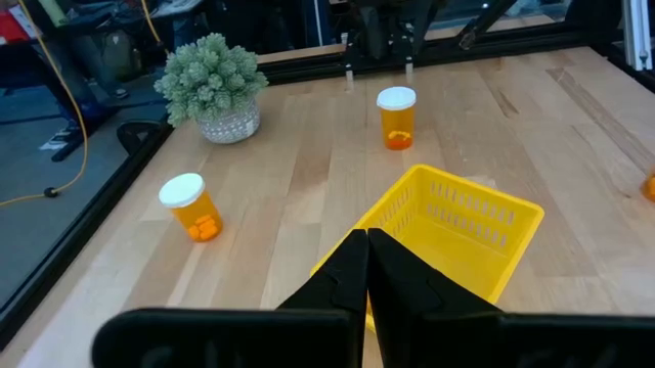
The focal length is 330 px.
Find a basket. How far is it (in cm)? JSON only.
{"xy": [449, 230], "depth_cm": 31.1}
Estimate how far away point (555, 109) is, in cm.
43.0
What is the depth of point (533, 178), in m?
0.347
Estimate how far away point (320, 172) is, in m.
0.412
